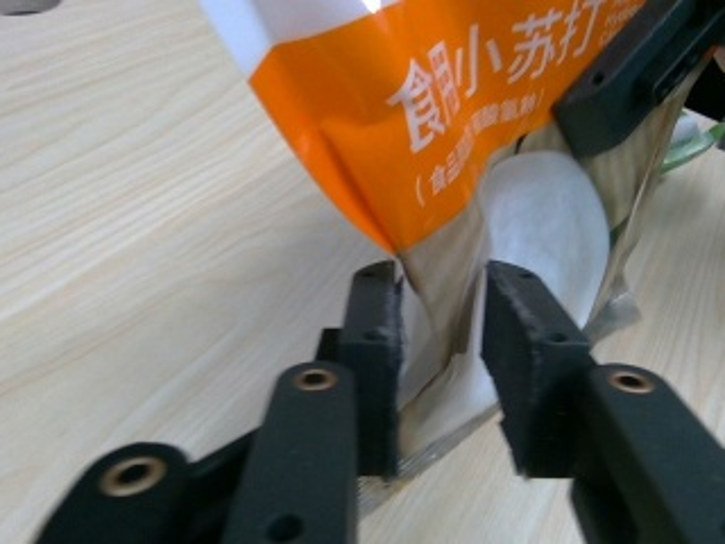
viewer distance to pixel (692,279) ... 9.0 in
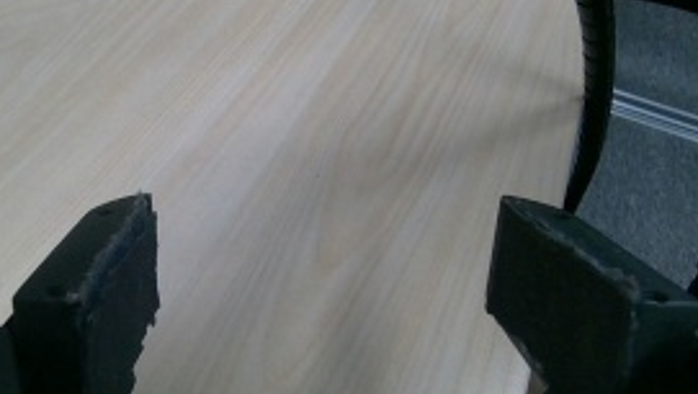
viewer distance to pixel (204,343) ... 6.4 in
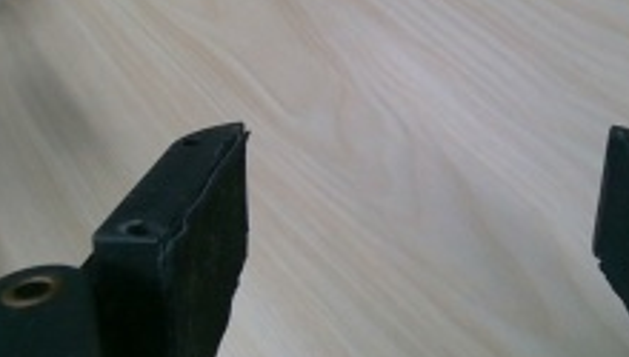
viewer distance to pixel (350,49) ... 10.3 in
